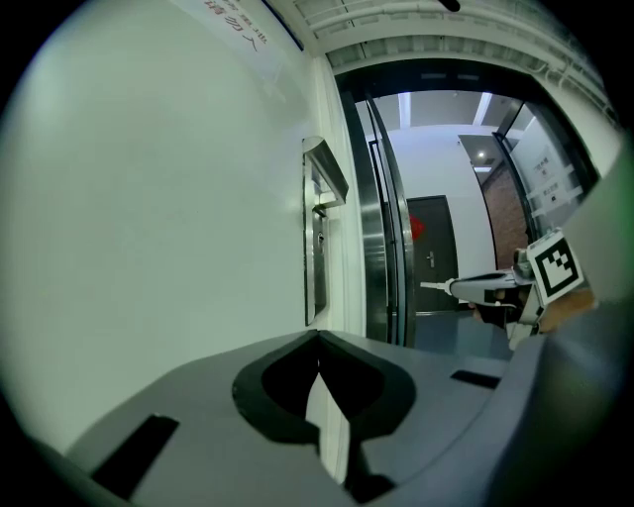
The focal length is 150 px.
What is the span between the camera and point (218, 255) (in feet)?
0.351

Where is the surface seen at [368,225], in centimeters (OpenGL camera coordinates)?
(20.7, 11.5, -57.2)

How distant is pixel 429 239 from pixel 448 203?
0.887m

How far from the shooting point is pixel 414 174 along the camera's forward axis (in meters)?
2.654

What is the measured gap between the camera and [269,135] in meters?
0.166

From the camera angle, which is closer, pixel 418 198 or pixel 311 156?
pixel 311 156

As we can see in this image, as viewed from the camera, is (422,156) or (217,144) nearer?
(217,144)

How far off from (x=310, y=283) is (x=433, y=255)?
10.657ft

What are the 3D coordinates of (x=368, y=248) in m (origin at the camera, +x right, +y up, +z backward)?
(0.203, 0.023, -0.564)

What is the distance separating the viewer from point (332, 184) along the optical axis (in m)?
0.187

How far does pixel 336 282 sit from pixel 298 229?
0.434 feet

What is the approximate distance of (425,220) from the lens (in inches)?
101.68

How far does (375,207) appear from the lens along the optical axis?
0.571 m

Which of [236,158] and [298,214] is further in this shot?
[298,214]

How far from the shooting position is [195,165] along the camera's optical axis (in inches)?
3.45

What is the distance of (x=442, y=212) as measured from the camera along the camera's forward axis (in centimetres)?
245.2

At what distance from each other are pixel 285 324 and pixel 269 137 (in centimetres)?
24.5

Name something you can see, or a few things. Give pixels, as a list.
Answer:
- key [439, 285]
